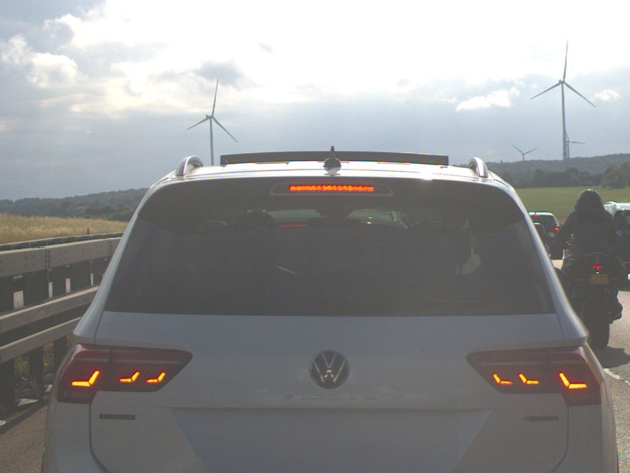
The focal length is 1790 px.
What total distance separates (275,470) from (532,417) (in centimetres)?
74

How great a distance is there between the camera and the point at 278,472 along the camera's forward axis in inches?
206

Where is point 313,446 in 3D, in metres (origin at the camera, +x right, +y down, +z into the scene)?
(0.00, 0.59, 5.10)

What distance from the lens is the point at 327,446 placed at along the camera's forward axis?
510 cm

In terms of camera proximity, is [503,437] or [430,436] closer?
[503,437]

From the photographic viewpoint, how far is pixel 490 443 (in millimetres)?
4988

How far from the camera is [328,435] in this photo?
503 centimetres

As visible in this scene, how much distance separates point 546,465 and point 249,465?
2.76 ft

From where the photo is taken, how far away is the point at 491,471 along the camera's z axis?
502 centimetres

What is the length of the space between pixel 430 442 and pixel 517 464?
392 millimetres

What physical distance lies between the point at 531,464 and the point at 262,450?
2.49 ft

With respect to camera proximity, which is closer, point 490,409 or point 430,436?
point 490,409

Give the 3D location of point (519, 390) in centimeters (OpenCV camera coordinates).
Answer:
(58, 43, 506)

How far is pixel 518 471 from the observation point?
503 centimetres

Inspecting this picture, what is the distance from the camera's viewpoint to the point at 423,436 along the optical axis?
5075mm

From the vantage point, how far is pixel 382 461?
5.08 metres

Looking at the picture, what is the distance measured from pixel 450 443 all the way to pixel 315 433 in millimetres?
383

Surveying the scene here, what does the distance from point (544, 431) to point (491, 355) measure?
26 centimetres

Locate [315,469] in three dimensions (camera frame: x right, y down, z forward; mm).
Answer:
(2, 649, 5030)

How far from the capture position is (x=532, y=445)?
5038 mm
